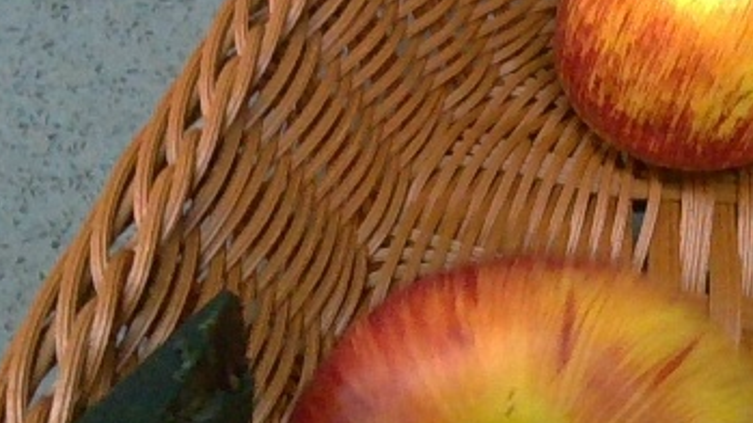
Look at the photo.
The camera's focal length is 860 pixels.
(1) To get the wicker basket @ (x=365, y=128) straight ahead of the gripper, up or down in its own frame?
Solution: Down.
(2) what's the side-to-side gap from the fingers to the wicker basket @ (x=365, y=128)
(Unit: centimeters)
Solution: Left by 3.0 centimeters.
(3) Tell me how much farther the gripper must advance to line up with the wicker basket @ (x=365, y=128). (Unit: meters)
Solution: Around 0.096 meters.
